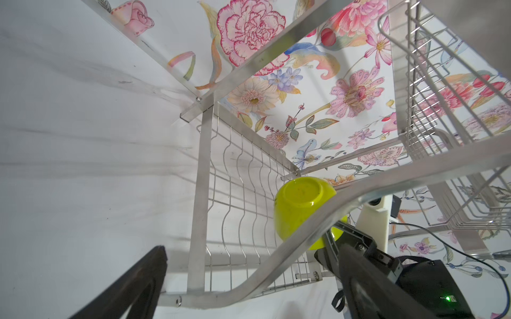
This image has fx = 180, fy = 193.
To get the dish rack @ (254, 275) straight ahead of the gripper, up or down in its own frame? down
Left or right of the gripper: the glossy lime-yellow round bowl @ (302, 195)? right
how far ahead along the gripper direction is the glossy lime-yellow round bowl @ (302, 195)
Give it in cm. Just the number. 14.8
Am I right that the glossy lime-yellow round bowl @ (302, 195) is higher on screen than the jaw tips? yes
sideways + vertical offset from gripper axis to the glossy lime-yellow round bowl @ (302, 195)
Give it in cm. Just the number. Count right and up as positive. [7.5, -7.9]
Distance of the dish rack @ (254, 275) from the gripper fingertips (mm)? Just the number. 58
